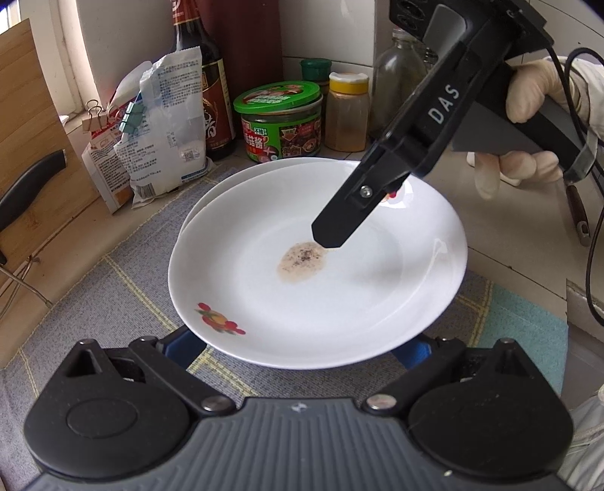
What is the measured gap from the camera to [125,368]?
0.08 m

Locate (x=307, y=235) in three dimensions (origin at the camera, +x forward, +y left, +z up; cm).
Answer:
(19.7, -0.6, 1.3)

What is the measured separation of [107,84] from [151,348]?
0.36 metres

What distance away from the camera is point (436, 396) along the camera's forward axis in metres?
0.06

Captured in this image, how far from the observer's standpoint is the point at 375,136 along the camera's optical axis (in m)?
0.34

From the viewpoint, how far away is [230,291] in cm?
16.0

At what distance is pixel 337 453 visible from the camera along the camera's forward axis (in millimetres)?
45

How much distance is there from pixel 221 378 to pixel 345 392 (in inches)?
3.13

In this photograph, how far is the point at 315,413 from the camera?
57 millimetres

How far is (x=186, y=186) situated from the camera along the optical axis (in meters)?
0.31

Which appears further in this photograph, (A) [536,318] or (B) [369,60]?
(B) [369,60]

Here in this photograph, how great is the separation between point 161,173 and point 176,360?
0.796 ft

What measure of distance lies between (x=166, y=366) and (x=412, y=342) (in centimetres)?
9.3

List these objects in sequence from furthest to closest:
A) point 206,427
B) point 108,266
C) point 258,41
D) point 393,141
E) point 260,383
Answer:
point 258,41, point 108,266, point 260,383, point 393,141, point 206,427

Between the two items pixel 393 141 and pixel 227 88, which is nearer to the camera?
pixel 393 141

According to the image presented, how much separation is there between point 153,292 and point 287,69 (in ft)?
1.18

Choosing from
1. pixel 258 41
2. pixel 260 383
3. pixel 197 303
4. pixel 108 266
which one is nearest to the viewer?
pixel 197 303

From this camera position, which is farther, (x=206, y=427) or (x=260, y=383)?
(x=260, y=383)

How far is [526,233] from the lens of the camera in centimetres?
23.7

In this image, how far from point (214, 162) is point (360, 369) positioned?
0.30 metres

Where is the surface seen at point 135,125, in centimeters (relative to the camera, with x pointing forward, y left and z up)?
(23.7, 17.1, 13.4)

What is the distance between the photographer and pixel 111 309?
0.20 meters

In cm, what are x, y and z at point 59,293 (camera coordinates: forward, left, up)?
(21.1, 24.8, -4.1)
